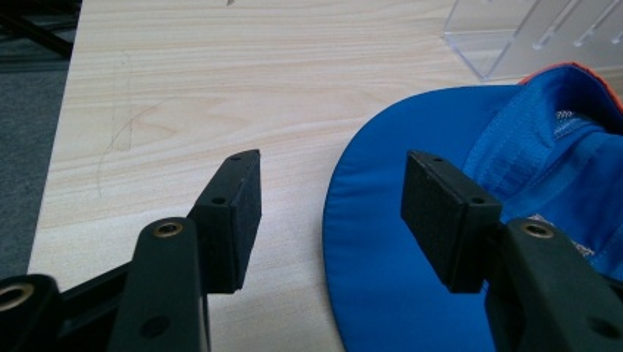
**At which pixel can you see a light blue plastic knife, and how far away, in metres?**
I don't see any light blue plastic knife in this image.

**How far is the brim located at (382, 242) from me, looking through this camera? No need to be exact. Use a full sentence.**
The photo places the brim located at (382, 242) at a depth of 0.15 meters.

